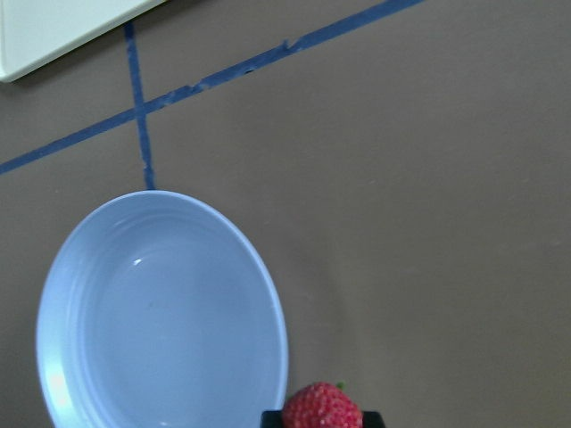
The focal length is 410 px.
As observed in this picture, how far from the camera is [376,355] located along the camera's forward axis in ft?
0.79

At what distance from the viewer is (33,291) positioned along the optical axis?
35.7cm

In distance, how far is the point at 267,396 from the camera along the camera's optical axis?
0.805ft

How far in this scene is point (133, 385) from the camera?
0.30 metres

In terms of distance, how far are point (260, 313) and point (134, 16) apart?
0.26m

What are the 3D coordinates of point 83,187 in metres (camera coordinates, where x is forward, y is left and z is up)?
(0.345, 0.170, 0.021)

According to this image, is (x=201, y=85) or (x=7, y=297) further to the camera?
(x=7, y=297)

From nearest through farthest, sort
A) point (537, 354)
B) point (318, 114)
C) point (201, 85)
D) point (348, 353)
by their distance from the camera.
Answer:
point (537, 354) < point (348, 353) < point (318, 114) < point (201, 85)

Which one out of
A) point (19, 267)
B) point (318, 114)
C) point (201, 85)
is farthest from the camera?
point (19, 267)

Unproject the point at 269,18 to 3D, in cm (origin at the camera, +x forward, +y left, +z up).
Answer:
(29.2, 1.2, 13.8)

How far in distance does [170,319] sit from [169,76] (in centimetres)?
18.5

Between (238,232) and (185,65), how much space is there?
147mm

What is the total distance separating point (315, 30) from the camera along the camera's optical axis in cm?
27.7

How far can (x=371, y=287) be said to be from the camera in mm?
246

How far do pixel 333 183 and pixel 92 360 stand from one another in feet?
0.75

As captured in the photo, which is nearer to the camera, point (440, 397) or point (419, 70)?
point (440, 397)

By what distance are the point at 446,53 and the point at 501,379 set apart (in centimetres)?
18.4

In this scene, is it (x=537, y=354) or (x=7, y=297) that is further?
(x=7, y=297)

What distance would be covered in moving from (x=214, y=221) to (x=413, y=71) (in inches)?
6.09

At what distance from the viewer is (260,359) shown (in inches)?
10.15

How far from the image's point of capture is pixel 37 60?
0.36 m

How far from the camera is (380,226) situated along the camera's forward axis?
0.25 meters

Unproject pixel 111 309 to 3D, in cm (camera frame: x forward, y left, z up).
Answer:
(31.4, 13.3, -7.4)
